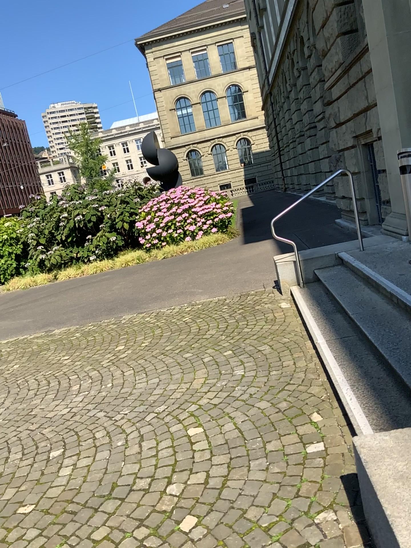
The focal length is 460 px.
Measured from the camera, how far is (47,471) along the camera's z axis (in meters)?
2.85

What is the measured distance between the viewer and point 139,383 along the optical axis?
3922 millimetres

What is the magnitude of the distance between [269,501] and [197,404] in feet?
4.07

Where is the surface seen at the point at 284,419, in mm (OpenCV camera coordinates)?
(505, 954, 2875)

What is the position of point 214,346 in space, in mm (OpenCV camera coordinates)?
(94, 773, 4480)

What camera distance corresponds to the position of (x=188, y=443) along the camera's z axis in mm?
2848

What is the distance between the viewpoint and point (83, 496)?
2521mm

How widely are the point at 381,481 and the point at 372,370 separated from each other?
1.58 meters

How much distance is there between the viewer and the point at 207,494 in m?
2.32

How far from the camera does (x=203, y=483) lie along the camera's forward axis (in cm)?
241

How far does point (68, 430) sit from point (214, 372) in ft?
4.07

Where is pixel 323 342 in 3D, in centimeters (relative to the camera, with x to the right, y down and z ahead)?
(99, 62, 381)

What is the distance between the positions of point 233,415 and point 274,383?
49 centimetres

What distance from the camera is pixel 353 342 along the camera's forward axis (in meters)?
3.57

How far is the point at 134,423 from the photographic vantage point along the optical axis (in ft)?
10.6

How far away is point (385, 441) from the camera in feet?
5.76
